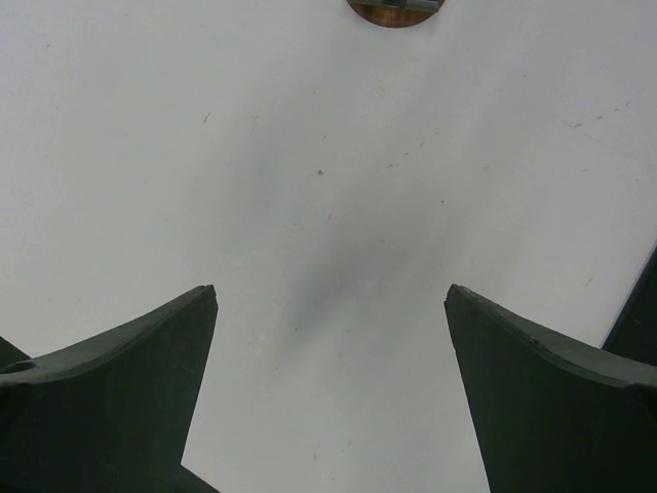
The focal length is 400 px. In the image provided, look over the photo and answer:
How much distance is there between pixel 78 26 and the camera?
0.340m

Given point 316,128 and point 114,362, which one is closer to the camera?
point 114,362

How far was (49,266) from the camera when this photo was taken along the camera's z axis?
1.048ft

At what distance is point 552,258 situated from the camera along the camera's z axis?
1.032ft

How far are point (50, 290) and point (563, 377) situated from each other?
36.2cm

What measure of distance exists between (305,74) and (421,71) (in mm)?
97

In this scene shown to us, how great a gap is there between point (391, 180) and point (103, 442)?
0.911 feet

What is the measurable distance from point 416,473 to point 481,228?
19.4 cm

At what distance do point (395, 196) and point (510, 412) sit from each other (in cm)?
23.8

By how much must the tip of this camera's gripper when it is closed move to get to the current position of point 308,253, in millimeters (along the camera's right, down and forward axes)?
(-18, -14, 168)

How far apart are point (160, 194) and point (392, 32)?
9.27 inches

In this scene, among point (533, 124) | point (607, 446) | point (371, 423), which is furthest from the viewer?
point (533, 124)

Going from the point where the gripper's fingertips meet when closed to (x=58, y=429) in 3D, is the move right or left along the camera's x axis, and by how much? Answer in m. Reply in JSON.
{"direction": "left", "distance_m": 0.044}

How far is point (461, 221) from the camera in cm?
31.9

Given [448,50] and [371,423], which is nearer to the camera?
[371,423]

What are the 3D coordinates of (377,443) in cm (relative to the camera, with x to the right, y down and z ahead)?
(3.3, 14.6, 30.2)

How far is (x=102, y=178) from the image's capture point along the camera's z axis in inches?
12.84

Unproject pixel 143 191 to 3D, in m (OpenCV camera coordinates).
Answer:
(-0.154, -0.047, 0.324)

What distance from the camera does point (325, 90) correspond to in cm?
33.2

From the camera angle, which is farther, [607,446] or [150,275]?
[150,275]

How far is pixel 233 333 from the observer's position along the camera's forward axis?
1.024 feet

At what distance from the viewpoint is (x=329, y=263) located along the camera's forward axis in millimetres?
317

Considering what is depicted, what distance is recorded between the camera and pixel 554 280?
0.313 meters

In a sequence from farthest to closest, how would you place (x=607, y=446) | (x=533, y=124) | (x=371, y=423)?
(x=533, y=124), (x=371, y=423), (x=607, y=446)

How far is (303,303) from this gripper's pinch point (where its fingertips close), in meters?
0.167

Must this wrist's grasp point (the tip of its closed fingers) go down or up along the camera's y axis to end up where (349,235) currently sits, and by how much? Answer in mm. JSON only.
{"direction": "up", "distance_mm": 28}

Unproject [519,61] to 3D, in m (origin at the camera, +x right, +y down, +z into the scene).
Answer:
(0.156, -0.157, 0.332)
